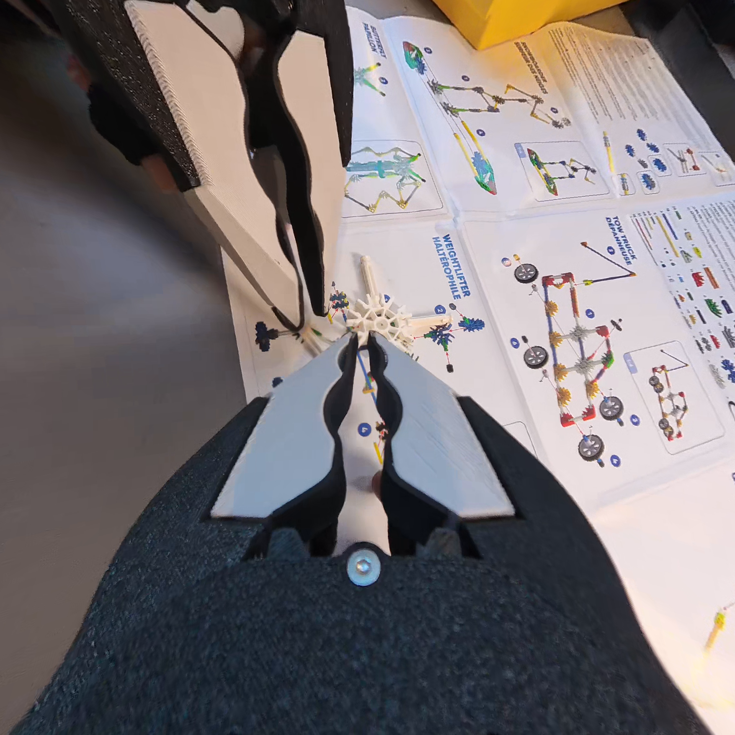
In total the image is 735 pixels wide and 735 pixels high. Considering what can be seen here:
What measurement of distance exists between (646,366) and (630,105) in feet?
0.80

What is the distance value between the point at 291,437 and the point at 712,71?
22.08 inches

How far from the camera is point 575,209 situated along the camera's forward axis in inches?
8.92

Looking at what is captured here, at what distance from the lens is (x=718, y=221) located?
0.25 meters

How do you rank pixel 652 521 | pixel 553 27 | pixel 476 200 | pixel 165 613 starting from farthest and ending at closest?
pixel 553 27 > pixel 476 200 > pixel 652 521 > pixel 165 613

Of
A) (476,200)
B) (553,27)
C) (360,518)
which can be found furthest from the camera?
(553,27)

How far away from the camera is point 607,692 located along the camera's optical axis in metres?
0.04

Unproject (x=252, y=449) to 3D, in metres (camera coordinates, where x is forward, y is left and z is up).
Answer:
(0.077, 0.029, -0.021)

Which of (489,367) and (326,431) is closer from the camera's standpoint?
(326,431)

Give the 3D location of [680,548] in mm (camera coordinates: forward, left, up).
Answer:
(168, -170, -99)

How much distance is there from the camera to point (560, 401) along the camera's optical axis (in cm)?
18.1

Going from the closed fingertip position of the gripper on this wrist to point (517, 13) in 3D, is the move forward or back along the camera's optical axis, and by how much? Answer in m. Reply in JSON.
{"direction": "forward", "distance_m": 0.090}

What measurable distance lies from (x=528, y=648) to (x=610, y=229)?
28.2 cm

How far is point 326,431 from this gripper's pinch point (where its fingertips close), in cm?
7.8

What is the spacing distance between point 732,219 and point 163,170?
401 millimetres

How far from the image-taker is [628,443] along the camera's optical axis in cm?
18.1

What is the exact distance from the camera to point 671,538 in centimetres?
16.9

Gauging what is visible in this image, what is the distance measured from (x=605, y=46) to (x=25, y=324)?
49.1 centimetres

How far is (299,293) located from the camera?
13.4cm

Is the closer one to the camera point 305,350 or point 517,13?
point 305,350

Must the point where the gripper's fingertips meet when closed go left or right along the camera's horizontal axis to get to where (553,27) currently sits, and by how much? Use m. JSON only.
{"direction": "right", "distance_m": 0.170}

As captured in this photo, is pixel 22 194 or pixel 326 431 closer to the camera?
pixel 326 431

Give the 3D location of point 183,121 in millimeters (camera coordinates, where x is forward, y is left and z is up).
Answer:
(90, 54, 72)

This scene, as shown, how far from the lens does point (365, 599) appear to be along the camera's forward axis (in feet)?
0.16

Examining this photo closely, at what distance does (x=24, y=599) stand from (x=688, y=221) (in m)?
0.45

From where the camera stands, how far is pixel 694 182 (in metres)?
0.26

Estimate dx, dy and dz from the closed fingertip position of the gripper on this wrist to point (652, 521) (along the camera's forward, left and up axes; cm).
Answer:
(1.7, -15.6, -9.9)
